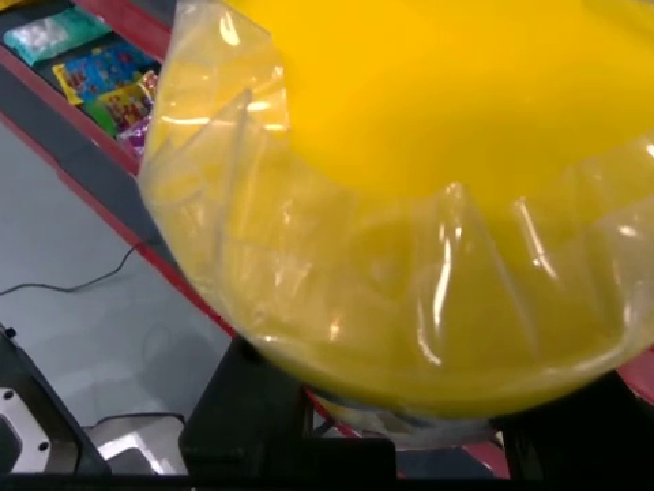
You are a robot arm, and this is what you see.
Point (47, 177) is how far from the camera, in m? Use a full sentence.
The distance between the lens and point (47, 177) is 1.488 metres.
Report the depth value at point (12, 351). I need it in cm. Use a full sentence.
The camera is separated from point (12, 351) by 45.8 centimetres.
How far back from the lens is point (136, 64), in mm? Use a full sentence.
Looking through the camera, point (136, 64) is about 1060 millimetres away.
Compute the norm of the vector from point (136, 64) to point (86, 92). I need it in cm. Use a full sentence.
The segment joining point (136, 64) and point (86, 92) has a length of 12.9 centimetres.
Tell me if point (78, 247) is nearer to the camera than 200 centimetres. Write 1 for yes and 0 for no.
1
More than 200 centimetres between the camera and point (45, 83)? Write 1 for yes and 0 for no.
0
